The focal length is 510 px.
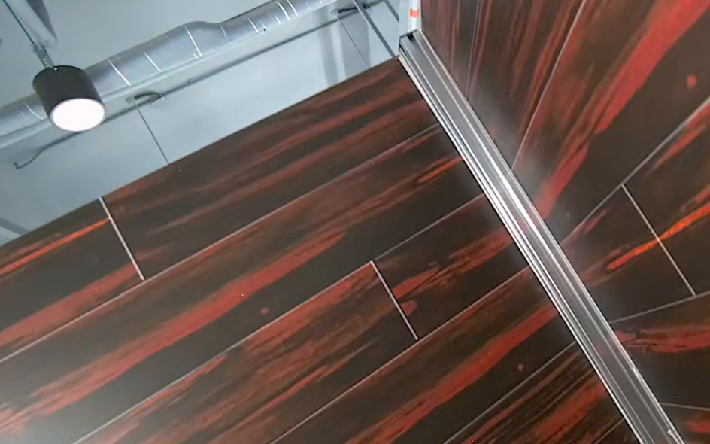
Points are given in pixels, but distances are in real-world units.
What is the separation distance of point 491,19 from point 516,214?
0.240 metres

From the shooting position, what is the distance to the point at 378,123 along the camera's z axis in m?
0.735

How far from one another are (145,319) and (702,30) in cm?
63.2

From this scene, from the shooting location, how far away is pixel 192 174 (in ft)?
2.364

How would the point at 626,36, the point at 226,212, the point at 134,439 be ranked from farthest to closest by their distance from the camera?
the point at 226,212 > the point at 134,439 > the point at 626,36

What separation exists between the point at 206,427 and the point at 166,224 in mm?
233

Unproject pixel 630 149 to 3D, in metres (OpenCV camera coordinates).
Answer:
(0.229, -0.058, 0.382)

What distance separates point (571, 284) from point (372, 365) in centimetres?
27.2

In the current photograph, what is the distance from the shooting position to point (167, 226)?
0.701 metres

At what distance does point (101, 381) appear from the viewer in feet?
2.138

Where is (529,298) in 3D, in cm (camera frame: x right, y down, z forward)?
(23.7, 9.6, 64.4)

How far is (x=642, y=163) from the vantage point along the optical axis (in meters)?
0.376

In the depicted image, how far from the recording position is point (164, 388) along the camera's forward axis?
0.644 meters

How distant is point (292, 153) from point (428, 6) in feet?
0.823

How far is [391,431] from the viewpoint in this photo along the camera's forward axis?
1.992ft

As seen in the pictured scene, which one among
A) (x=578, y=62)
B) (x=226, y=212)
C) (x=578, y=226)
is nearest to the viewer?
(x=578, y=62)

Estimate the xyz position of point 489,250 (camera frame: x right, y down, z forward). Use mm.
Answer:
(187, 36, 669)

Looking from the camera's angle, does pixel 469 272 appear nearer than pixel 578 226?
No

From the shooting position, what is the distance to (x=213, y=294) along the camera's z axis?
0.673 metres

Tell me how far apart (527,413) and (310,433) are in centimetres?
26.7

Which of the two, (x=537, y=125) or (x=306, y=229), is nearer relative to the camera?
(x=537, y=125)

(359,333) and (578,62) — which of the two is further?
(359,333)

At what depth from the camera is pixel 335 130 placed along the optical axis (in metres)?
0.734
